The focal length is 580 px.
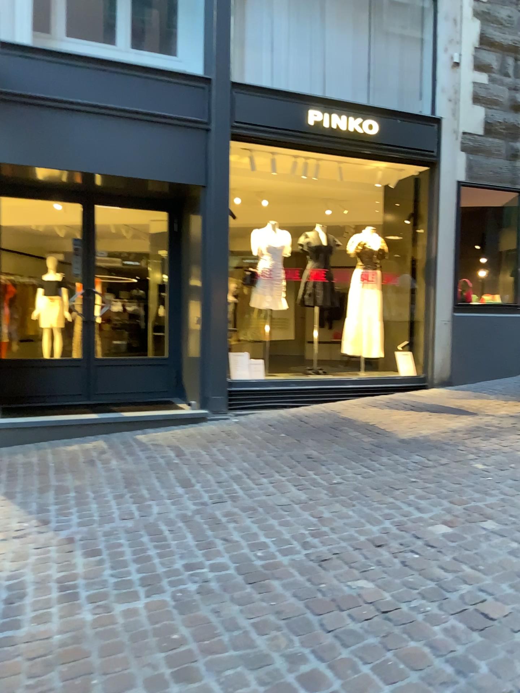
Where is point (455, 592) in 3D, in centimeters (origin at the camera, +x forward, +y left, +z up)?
(214, -73, -94)

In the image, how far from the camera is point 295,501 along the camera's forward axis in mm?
3264

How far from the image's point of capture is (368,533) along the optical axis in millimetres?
2754

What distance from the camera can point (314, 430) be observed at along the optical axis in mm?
4965

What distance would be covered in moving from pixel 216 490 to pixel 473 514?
4.85 ft

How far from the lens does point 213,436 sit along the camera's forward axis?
16.2ft

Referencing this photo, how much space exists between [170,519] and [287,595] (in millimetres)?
1025

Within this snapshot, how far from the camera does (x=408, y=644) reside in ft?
6.06

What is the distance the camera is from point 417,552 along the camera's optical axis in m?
2.51

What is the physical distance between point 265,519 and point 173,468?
121cm

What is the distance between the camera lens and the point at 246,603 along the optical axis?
2148mm

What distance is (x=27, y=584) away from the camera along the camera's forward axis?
7.78 feet

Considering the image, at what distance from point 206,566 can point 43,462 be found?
222 centimetres

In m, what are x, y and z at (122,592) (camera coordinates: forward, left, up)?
(2.28, 0.54, -1.00)

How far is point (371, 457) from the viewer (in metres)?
4.05

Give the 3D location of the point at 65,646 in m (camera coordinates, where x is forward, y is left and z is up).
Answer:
(1.94, 0.65, -1.03)
